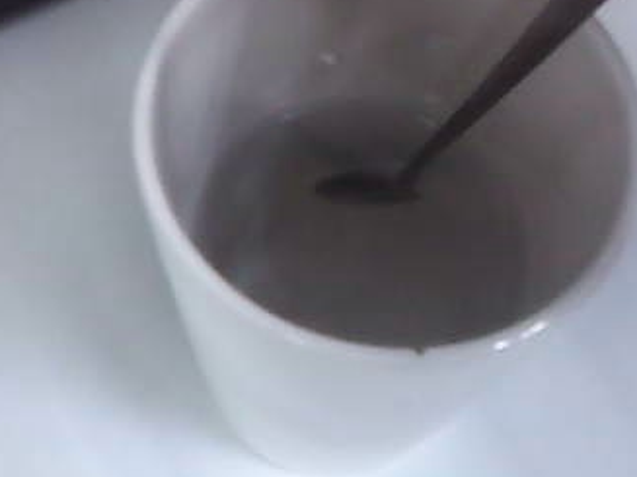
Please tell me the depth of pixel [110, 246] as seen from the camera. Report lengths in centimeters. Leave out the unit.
26.5
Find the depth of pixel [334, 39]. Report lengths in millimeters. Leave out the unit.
177
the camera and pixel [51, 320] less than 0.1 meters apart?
no
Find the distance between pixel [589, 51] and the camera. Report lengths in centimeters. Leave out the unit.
15.4
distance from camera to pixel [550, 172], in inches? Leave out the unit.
6.8
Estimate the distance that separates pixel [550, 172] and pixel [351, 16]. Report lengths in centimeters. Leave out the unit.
4.9
